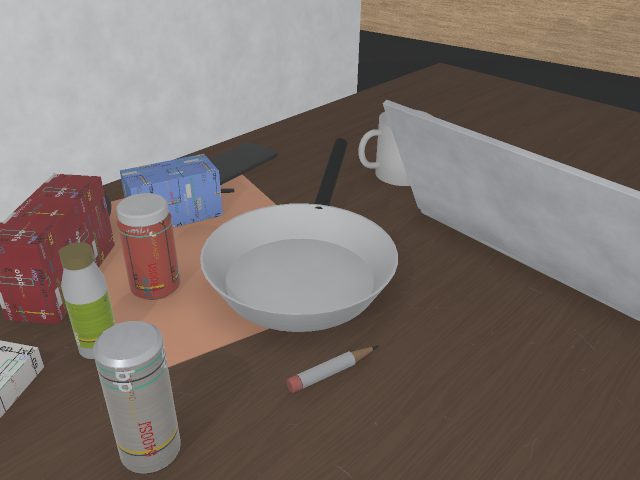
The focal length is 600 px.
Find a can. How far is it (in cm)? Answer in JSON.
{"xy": [138, 395], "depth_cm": 46.9}
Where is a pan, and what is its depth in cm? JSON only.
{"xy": [300, 261], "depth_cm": 78.8}
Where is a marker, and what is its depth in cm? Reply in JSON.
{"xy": [326, 369], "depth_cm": 61.3}
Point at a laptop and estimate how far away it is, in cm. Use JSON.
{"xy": [525, 206], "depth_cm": 69.5}
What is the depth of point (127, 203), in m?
0.680
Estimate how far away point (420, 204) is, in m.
0.893
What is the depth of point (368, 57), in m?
3.799
